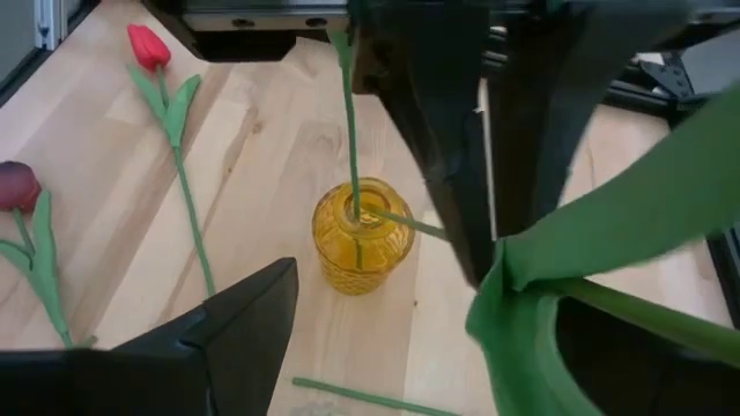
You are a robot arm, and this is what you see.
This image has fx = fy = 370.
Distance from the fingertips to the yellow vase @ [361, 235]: 0.123 m.
